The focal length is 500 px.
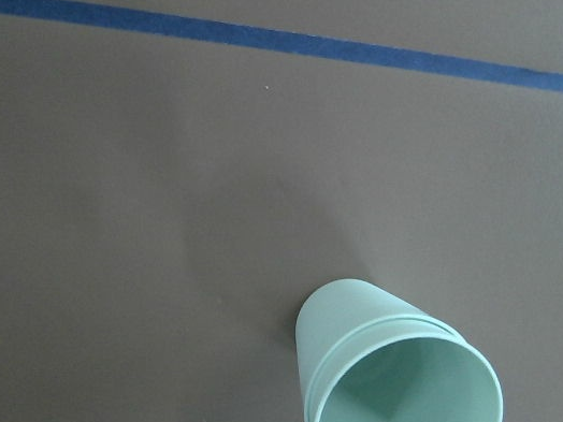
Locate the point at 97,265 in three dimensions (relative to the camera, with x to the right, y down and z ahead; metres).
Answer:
(-0.094, 0.028, 0.259)

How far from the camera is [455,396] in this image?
220 millimetres

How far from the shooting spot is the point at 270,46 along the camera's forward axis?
251 mm

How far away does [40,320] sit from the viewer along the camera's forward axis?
261 mm

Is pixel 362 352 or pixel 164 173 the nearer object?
pixel 362 352

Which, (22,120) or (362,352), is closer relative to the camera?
(362,352)

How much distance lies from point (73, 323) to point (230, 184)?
11.0cm

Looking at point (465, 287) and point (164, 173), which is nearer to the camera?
point (164, 173)

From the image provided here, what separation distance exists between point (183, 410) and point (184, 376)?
0.068ft

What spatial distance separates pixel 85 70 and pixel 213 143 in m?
0.07

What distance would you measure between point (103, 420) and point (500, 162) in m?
0.26

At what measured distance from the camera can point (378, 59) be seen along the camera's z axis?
0.851ft

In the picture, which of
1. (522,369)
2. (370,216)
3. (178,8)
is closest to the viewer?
(178,8)

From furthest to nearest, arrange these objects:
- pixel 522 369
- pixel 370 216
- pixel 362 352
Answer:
pixel 522 369 → pixel 370 216 → pixel 362 352

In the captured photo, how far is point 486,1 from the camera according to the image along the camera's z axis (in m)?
0.26

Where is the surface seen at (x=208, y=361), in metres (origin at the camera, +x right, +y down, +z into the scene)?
(-0.040, 0.083, 0.276)

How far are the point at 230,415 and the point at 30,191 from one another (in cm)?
16.0

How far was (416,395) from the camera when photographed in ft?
0.79

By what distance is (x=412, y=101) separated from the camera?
265mm

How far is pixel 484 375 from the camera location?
0.669 feet

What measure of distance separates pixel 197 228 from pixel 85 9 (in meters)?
0.12

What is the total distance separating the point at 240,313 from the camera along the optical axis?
0.27 m

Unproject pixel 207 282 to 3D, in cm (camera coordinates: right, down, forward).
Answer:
(-3.9, 3.9, 26.8)
